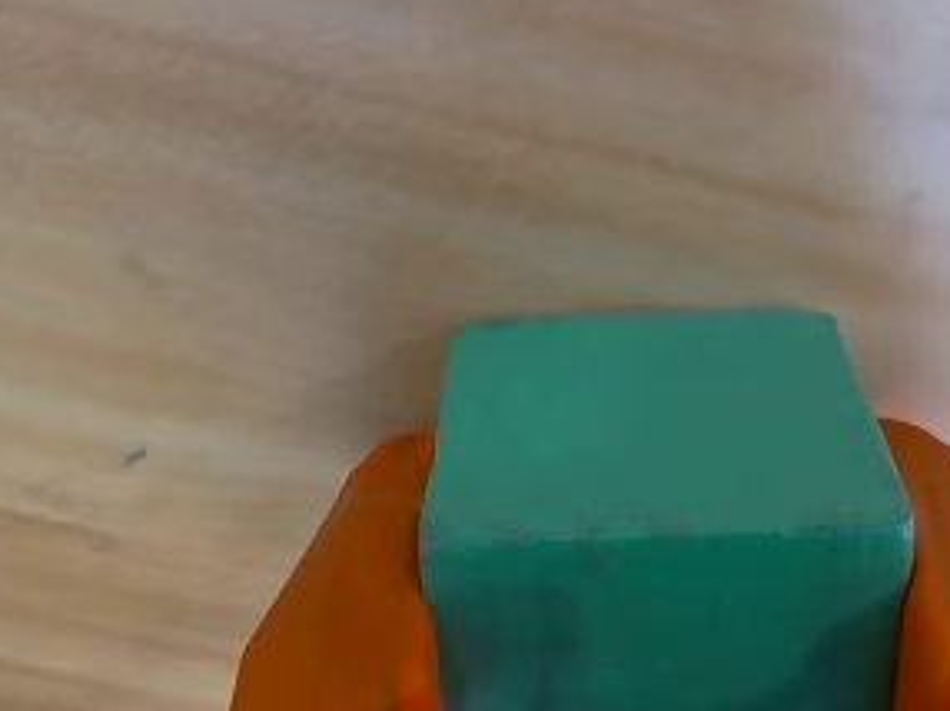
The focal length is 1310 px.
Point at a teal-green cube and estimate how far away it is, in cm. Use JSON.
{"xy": [672, 506], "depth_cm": 11.1}
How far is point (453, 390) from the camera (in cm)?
12.7
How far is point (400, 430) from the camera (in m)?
0.15
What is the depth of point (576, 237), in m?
0.14
